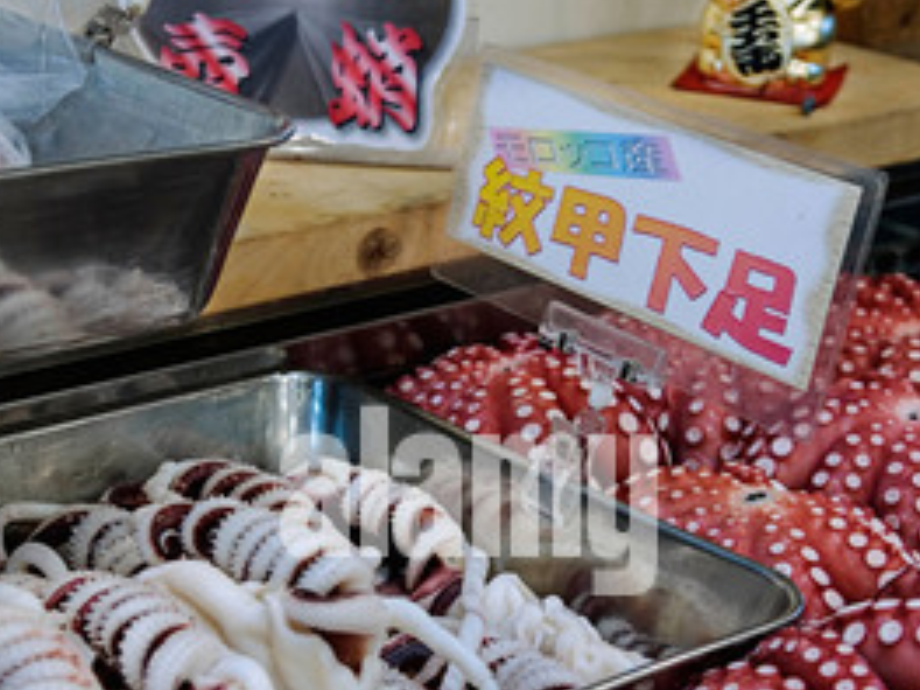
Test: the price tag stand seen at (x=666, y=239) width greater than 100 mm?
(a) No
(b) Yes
b
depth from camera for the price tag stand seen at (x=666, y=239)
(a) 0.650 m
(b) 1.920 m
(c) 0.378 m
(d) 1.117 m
d
